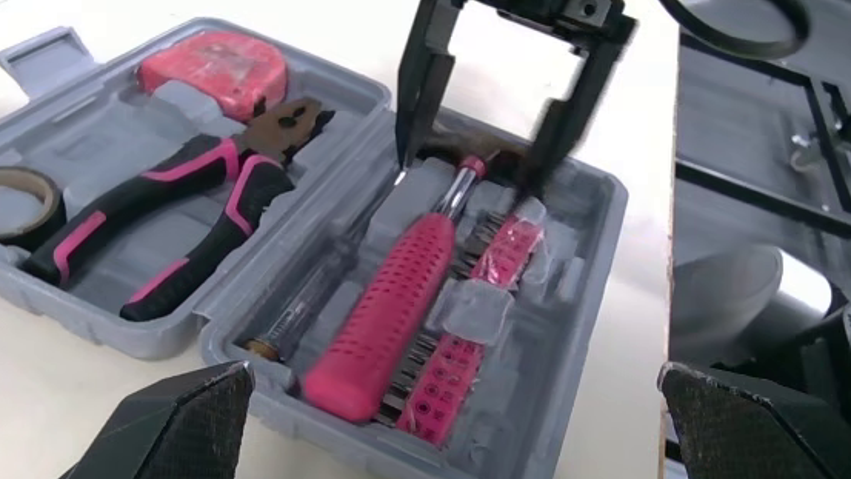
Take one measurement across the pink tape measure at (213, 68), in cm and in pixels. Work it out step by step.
True size ≈ 6.4 cm
Endpoints: (159, 51), (285, 92)
Size in the image = √((285 - 159)² + (92 - 51)²) = 133 px
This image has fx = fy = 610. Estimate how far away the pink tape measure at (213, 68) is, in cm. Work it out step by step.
Distance = focal length · true size / size in the image = 610 · 6.4 / 133 = 29.4 cm
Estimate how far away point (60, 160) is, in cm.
24.7
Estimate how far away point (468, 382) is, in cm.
20.6
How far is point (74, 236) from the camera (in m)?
0.211
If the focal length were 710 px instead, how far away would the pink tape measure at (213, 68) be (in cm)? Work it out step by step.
Distance = focal length · true size / size in the image = 710 · 6.4 / 133 = 34.2 cm
